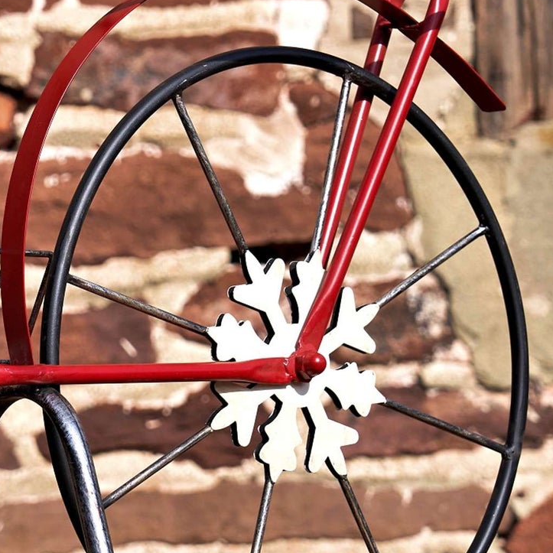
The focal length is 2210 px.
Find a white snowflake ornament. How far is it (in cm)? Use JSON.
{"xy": [294, 394], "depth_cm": 91.6}
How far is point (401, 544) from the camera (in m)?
1.157
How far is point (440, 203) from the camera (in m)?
1.178
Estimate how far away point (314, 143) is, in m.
1.166
